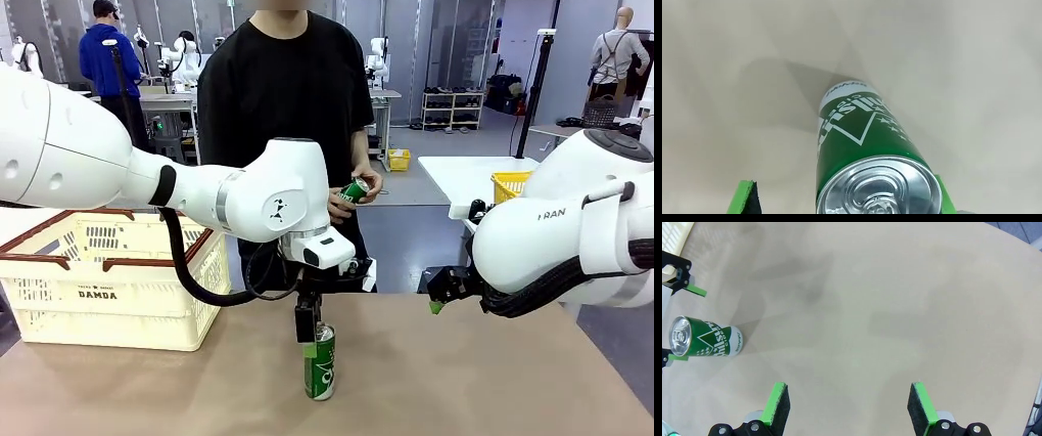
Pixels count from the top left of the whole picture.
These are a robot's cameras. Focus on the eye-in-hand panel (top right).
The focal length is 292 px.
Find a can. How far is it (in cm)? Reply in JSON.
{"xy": [862, 147], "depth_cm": 11.2}
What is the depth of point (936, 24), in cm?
22.1
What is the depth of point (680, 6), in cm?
19.9
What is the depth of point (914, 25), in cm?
22.0
